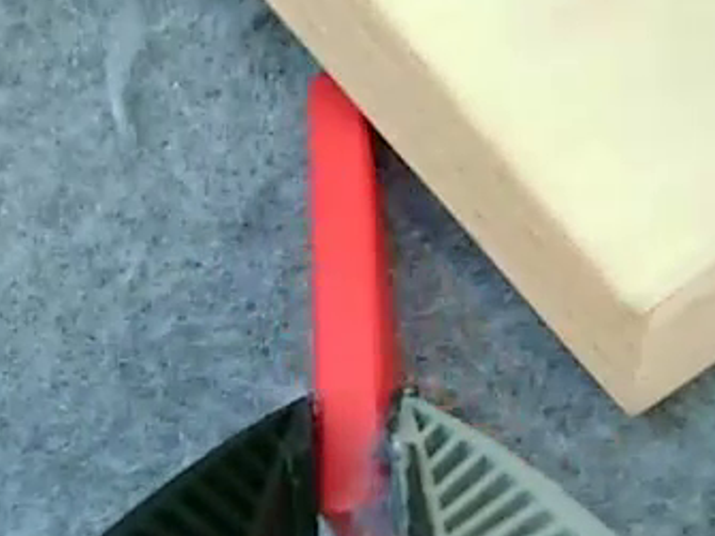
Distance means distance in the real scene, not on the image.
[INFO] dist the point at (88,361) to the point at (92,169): 0.033 meters
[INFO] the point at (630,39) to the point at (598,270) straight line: 0.034 meters
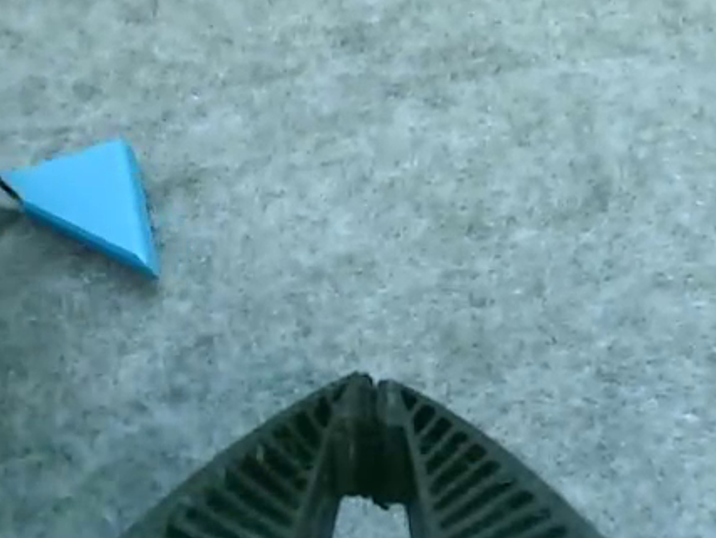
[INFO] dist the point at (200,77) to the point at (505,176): 0.079 meters
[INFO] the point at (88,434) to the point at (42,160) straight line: 0.067 meters
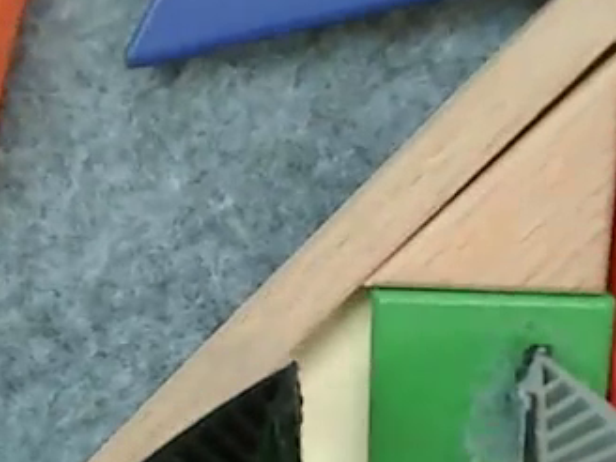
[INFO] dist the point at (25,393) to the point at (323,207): 0.060 meters
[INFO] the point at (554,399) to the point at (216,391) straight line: 0.051 meters
